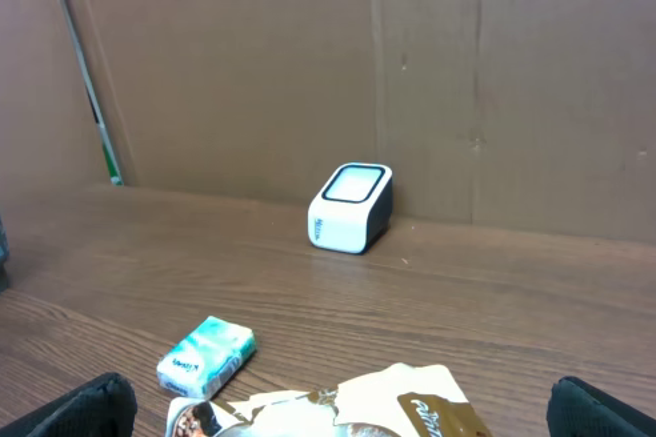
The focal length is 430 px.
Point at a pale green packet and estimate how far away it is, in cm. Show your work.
Pixel: (204, 360)
Edges: (174, 390), (239, 325)
Apparent size = √((239 − 174)² + (390 − 325)²) = 92 px
Physical size ≈ 7.7 cm
Depth = focal length × physical size ÷ apparent size = 430 × 7.7 ÷ 92 = 36.0 cm
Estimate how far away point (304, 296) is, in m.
0.491
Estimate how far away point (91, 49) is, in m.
0.901
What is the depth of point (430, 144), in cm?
62.2
